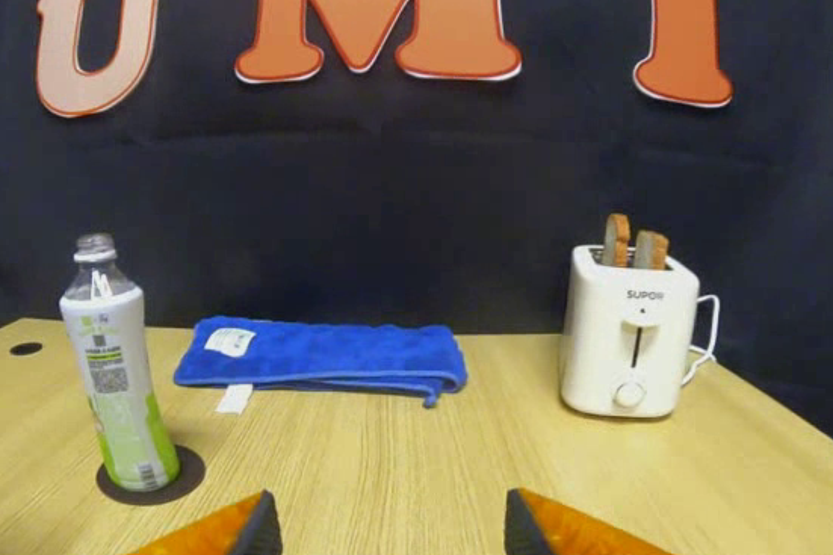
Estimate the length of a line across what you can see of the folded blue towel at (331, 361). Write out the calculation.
Actual span ≈ 32.6 cm
Endpoints: (183, 354), (467, 368)
Apparent span = √((467 - 183)² + (368 - 354)²) = 284 px
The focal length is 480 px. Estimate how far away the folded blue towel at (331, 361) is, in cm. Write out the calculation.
Distance = focal length · actual span / apparent span = 480 · 32.6 / 284 = 55.1 cm
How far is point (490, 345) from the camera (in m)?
0.65
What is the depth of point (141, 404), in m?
0.29
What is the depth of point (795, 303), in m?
0.55
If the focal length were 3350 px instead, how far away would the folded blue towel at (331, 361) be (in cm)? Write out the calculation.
Distance = focal length · actual span / apparent span = 3350 · 32.6 / 284 = 384.5 cm
